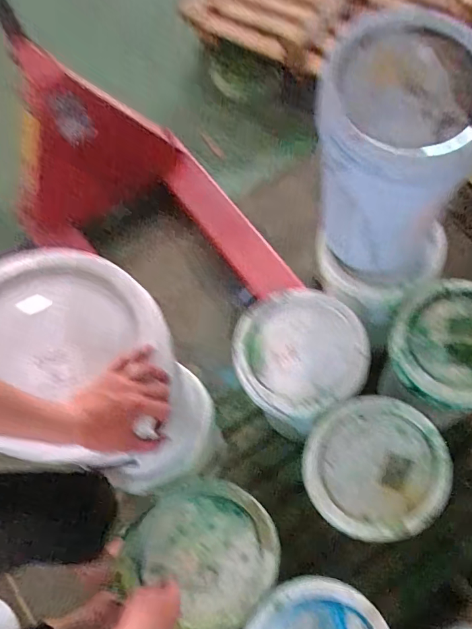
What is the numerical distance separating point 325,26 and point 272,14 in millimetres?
236

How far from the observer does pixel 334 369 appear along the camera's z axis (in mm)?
953

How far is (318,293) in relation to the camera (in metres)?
1.08

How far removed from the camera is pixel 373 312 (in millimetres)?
1063

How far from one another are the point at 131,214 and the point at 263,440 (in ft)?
3.56

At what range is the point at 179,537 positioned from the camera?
792 mm

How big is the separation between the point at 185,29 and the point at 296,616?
241.9 cm

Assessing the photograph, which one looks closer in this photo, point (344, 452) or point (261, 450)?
point (344, 452)

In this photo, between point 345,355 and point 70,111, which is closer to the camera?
point 345,355

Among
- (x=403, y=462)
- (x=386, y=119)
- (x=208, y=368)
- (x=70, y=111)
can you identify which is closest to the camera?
(x=403, y=462)

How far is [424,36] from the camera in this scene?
0.85 meters

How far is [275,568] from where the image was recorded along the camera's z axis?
743mm

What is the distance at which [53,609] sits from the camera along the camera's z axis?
3.541ft

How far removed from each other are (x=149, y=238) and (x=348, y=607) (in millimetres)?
1552

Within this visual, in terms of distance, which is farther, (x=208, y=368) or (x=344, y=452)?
(x=208, y=368)

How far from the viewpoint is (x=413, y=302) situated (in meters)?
1.03

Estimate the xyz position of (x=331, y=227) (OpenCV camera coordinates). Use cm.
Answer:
(23.8, -17.6, 107.4)

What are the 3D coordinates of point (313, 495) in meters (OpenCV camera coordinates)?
(0.165, 0.396, 0.822)

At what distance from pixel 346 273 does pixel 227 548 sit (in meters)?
0.72

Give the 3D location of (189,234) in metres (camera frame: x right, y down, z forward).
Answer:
(-0.154, -0.252, 1.875)

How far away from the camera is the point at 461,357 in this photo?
3.061 feet

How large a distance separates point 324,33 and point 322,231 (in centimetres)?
132.8

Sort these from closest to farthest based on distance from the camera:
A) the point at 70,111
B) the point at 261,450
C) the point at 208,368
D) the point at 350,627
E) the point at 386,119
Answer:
the point at 350,627
the point at 386,119
the point at 261,450
the point at 208,368
the point at 70,111
